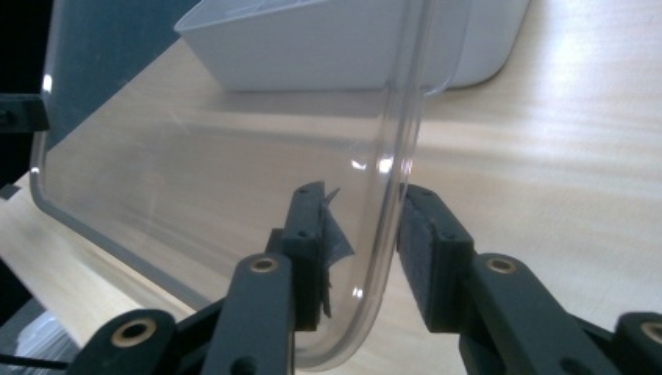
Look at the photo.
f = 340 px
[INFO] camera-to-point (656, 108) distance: 17.8 centimeters
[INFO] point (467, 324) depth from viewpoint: 7.2 centimeters
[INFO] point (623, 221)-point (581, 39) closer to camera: point (623, 221)
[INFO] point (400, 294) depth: 16.7 centimeters
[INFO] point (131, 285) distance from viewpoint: 24.1 centimeters
